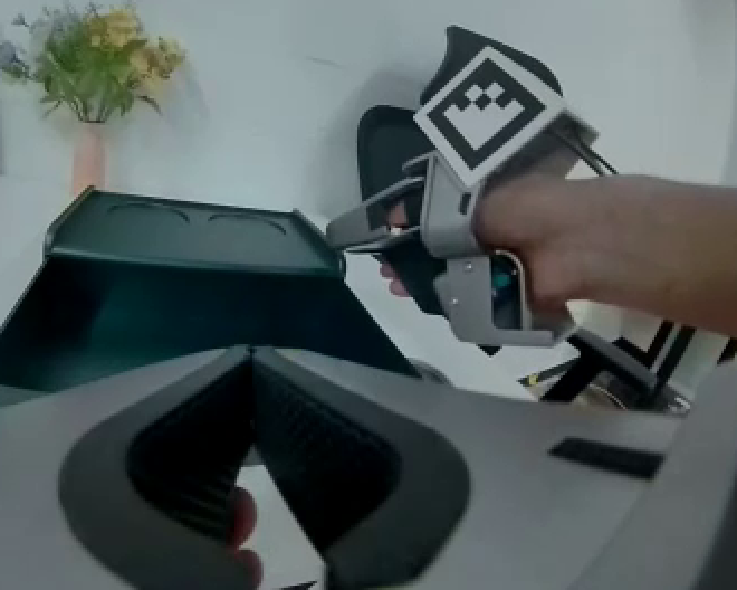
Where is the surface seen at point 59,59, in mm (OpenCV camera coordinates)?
(-376, -283, 228)

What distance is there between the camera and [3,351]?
0.11 meters

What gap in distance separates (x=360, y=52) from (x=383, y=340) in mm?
615

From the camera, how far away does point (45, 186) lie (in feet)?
1.24

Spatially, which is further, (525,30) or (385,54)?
(525,30)

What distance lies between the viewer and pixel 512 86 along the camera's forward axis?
0.544 ft

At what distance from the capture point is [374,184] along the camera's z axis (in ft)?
2.14

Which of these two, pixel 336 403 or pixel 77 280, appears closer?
pixel 336 403

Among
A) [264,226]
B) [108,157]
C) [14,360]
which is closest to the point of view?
[14,360]

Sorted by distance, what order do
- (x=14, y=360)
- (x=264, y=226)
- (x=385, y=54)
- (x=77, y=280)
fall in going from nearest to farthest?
(x=14, y=360)
(x=77, y=280)
(x=264, y=226)
(x=385, y=54)

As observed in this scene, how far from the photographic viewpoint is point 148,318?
0.23 metres

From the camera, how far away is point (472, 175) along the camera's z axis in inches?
6.99

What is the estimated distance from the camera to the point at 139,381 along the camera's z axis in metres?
0.08

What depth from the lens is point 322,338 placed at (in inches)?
11.96

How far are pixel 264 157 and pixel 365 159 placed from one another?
19.8cm

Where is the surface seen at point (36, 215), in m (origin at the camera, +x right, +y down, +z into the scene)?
(-0.447, -0.079, 0.307)

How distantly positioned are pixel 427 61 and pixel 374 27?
0.521 ft

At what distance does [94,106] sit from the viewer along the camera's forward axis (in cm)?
33.0

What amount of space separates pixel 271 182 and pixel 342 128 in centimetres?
19.1

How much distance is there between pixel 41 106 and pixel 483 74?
0.66 m

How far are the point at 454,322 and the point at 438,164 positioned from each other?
92 mm

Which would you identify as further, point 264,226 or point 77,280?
point 264,226

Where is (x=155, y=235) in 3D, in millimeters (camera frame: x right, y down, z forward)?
(-173, -41, 238)
